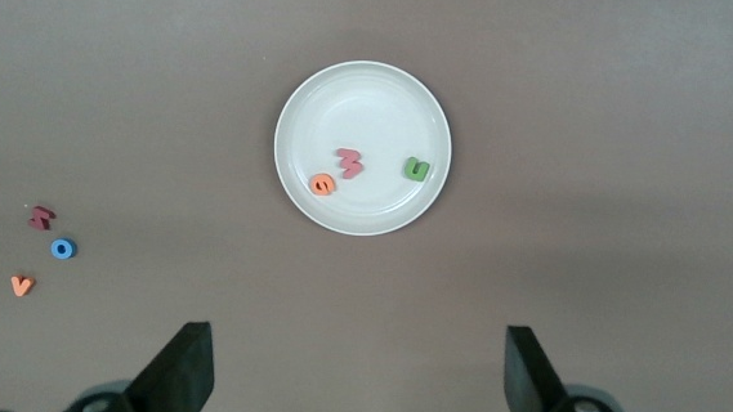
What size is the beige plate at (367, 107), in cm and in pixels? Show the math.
Real size ≈ 20.0 cm
Edges: (273, 148), (451, 148)
Apparent size = 451 − 273 = 178 px
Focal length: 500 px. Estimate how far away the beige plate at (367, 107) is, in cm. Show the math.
Distance = focal length × real size ÷ apparent size = 500 × 20.0 ÷ 178 = 56.2 cm
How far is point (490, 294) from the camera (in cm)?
61.4
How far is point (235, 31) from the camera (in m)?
0.562
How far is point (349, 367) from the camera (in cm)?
63.1
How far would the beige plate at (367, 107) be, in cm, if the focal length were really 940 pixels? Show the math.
Distance = focal length × real size ÷ apparent size = 940 × 20.0 ÷ 178 = 105.6 cm
